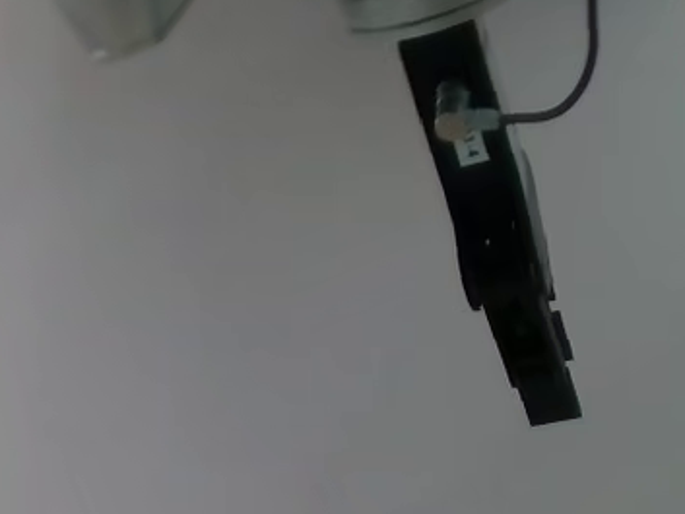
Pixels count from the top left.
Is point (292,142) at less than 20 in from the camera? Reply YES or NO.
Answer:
NO
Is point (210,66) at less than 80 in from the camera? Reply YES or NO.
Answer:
YES
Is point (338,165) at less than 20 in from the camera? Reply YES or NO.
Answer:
NO
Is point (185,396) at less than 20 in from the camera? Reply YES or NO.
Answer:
NO
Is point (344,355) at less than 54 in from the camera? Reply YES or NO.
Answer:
YES
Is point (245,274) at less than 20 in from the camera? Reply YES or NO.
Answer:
NO
